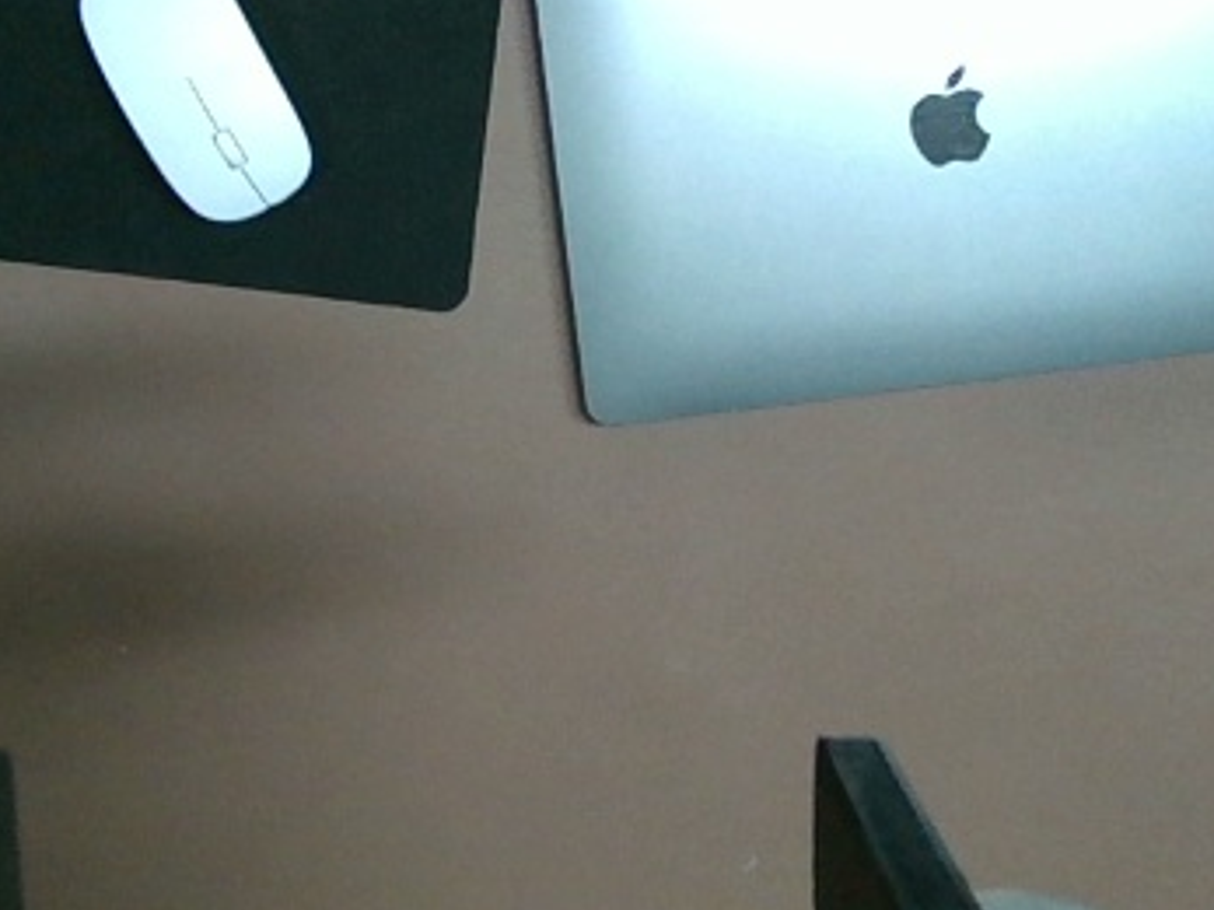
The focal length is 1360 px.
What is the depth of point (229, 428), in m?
0.547
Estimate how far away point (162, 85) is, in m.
0.506
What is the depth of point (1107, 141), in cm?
52.7
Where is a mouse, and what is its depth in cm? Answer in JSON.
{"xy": [173, 43], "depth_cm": 50.5}
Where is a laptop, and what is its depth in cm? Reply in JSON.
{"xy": [953, 106], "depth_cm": 52.4}
